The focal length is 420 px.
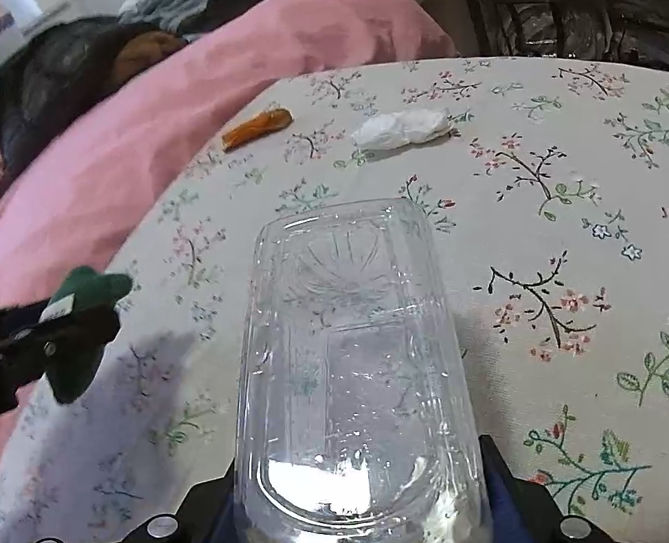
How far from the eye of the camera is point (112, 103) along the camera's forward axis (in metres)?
0.57

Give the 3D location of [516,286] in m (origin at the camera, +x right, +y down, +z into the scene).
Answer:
(0.075, 0.005, 0.165)

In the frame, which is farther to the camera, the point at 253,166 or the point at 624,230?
the point at 253,166

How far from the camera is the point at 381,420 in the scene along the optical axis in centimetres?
8.3

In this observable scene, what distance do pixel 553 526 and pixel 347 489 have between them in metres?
0.04

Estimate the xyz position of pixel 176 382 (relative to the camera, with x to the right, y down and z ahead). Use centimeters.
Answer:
(-8.4, 5.6, 20.6)

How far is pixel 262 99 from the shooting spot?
406 millimetres

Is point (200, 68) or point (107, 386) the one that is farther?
point (200, 68)

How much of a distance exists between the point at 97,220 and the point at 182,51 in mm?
356

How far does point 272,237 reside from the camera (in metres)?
0.13

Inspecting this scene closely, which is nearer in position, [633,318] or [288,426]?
[288,426]

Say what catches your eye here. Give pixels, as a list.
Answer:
- clear plastic bottle (355, 338)

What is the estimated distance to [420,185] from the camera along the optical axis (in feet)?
0.76

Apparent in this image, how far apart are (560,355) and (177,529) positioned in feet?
0.45

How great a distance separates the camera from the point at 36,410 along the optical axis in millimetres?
245

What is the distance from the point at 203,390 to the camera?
0.638ft

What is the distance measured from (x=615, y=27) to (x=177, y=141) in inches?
47.87

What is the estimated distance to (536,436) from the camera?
12.3cm
